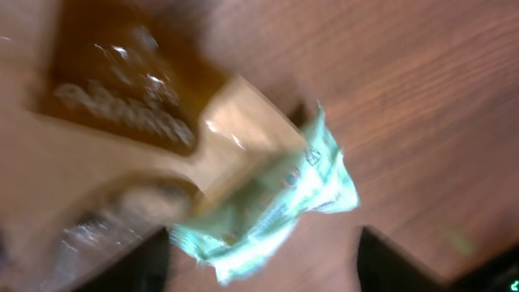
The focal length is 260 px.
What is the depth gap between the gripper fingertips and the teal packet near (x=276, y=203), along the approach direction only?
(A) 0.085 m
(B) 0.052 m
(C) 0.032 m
C
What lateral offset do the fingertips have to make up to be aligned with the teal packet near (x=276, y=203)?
0.008 m right
